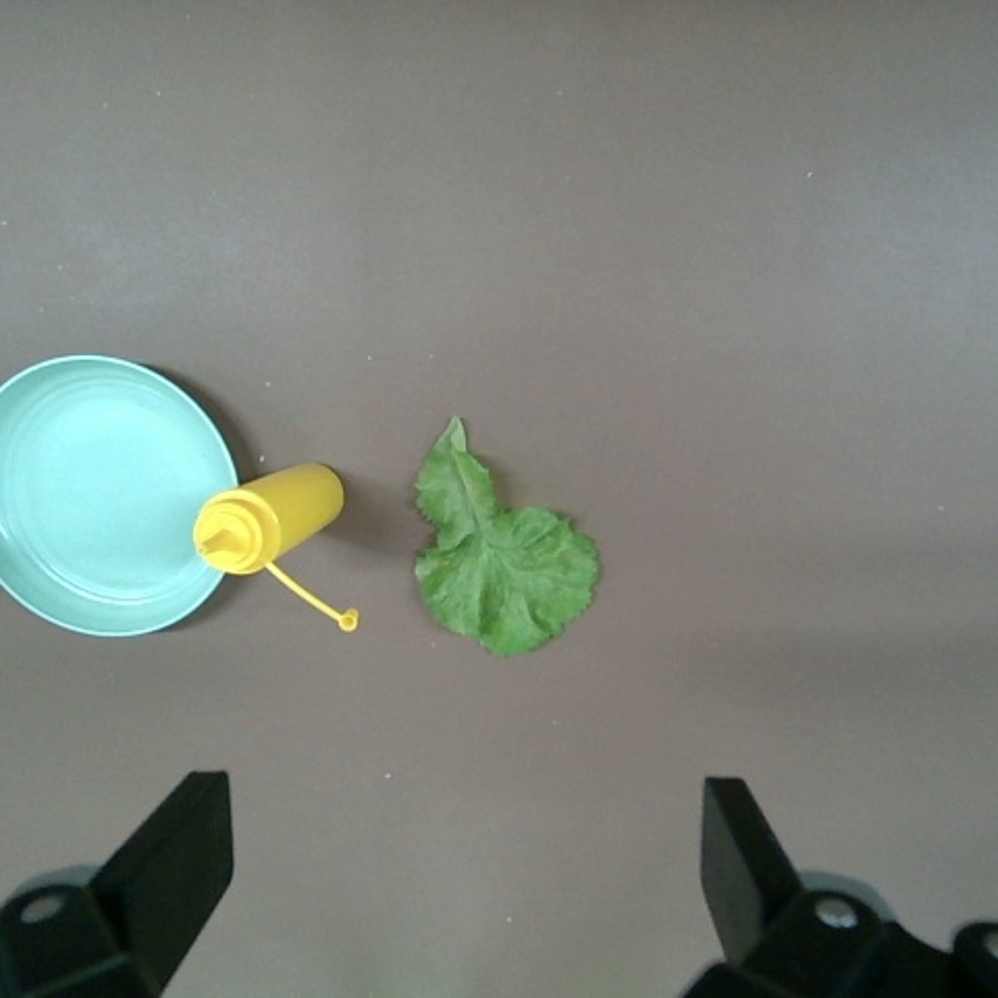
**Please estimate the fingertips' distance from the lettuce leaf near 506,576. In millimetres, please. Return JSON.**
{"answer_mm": 409}

